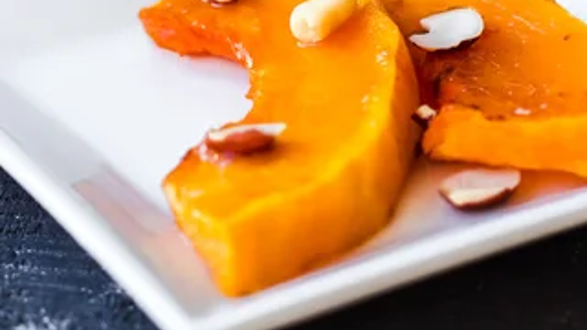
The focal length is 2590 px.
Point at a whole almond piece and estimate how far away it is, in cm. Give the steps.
Position in the image: (479, 187)
Edges: (441, 195), (520, 180)
Size in the image = sqrt((520 - 441)^2 + (195 - 180)^2) = 80 px
Actual size ≈ 1.7 cm
Depth = focal length * actual size / size in the image = 2590 * 1.7 / 80 = 55.0 cm
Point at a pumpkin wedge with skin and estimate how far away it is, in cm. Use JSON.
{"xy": [314, 109], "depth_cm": 54.6}
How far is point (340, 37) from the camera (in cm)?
56.6
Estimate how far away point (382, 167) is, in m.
0.54
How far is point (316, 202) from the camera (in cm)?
51.9
